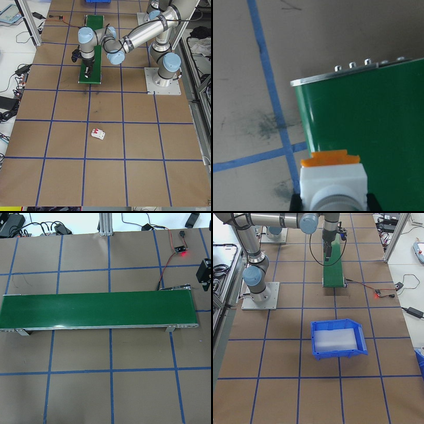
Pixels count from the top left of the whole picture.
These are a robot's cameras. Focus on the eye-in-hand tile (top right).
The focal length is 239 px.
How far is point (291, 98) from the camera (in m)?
0.29
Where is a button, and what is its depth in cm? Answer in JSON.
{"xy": [332, 189], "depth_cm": 12.4}
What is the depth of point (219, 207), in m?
0.31
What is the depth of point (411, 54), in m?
0.29
